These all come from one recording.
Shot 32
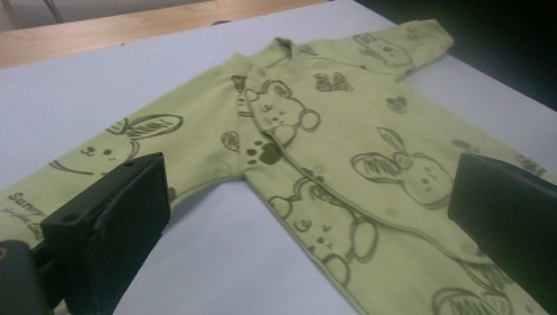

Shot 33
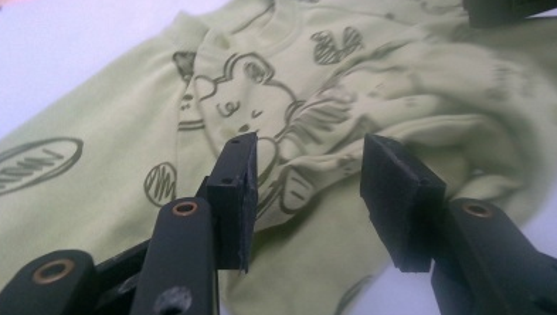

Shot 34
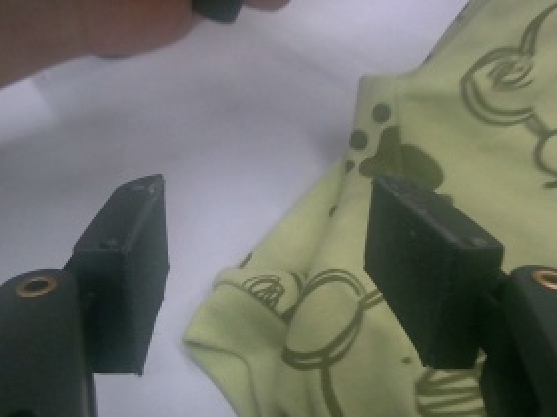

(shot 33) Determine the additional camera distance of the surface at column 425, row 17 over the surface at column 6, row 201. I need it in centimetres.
11.7
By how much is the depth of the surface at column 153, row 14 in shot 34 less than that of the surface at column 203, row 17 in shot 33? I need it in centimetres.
6.5
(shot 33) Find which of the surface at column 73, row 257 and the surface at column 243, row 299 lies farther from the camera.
surface at column 243, row 299
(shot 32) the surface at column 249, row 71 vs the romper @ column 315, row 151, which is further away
surface at column 249, row 71
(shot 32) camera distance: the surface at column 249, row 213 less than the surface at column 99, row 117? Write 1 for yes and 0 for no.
1
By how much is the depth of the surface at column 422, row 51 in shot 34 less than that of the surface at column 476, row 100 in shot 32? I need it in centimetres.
12.9
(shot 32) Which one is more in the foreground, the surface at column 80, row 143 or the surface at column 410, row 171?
surface at column 80, row 143
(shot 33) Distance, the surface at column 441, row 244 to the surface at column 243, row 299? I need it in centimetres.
8.2
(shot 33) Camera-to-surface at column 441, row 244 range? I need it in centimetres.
7.0
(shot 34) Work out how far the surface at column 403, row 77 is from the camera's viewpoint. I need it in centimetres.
16.6
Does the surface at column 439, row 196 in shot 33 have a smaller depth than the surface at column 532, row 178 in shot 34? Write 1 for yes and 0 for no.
1
